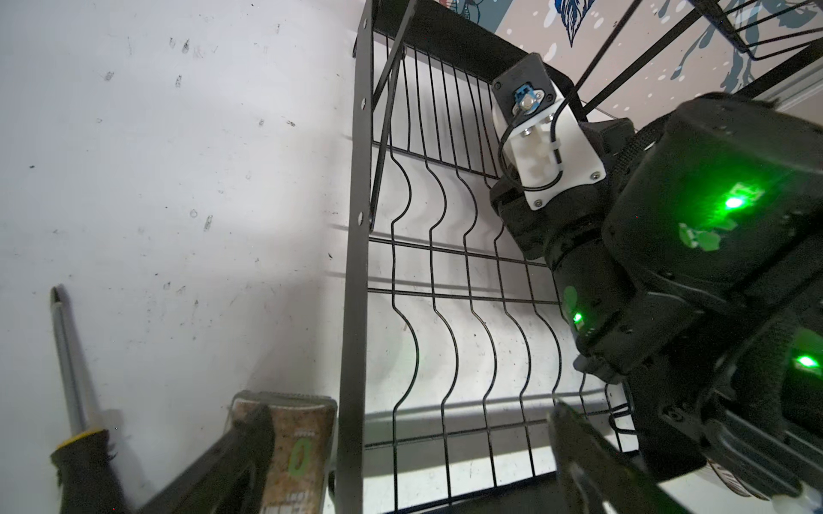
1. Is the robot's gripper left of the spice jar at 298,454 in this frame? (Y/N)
N
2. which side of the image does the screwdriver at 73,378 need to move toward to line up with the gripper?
right
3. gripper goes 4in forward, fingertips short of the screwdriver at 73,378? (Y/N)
N
